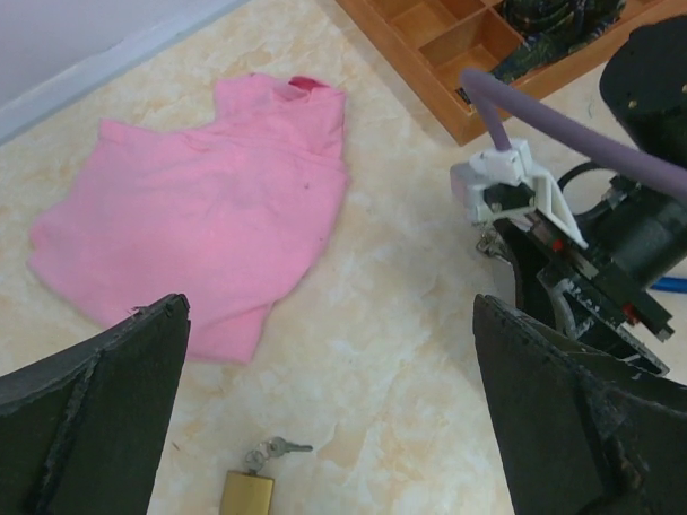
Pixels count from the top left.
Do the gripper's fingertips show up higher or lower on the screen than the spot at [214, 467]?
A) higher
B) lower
A) higher

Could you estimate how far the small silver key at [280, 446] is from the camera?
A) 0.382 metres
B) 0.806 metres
A) 0.382 metres

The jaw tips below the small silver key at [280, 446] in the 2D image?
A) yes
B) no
B) no

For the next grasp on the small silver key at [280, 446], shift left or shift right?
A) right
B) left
B) left

